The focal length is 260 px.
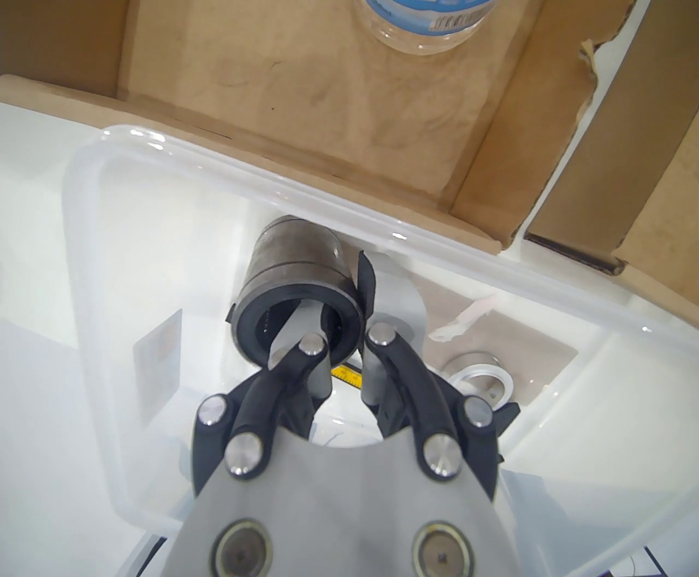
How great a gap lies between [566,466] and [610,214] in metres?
0.272

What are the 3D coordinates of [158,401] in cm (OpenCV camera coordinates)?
(-10.1, 6.6, 13.5)

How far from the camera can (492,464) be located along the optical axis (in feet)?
0.197

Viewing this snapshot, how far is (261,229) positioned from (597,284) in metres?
0.223

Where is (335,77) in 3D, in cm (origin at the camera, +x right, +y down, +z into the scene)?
(-0.6, -10.3, 12.9)

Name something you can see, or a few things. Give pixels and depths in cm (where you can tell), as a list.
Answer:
- small pale sticker (157, 350): 12.2 cm
- silver ring (475, 370)
- clear plastic bin (88, 217)

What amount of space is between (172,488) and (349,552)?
0.166m

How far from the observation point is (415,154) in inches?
5.55

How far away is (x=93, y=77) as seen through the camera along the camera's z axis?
118 millimetres

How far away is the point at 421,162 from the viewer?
5.60 inches

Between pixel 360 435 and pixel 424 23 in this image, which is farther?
pixel 360 435

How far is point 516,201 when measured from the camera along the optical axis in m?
0.098

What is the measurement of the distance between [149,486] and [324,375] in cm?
14.8

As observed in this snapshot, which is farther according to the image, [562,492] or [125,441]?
[562,492]

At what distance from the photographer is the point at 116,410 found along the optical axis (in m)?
0.104

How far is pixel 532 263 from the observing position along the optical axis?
0.163 m

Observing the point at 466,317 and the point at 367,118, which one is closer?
the point at 367,118

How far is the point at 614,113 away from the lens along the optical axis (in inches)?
4.62
